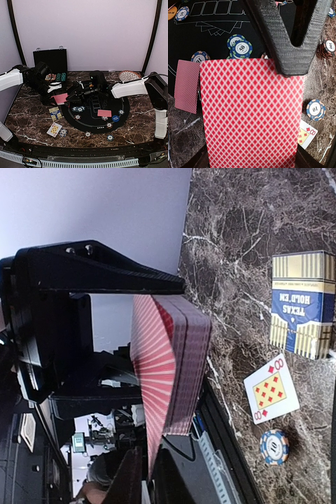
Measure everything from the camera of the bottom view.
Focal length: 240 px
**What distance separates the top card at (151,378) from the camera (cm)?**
about 11.7 centimeters

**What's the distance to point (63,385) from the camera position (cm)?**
about 14.7 centimeters

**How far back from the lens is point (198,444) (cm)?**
about 44.8 centimeters

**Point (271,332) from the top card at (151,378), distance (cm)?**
about 16.3 centimeters

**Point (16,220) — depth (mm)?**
about 408 millimeters

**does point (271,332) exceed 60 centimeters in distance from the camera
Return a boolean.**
false

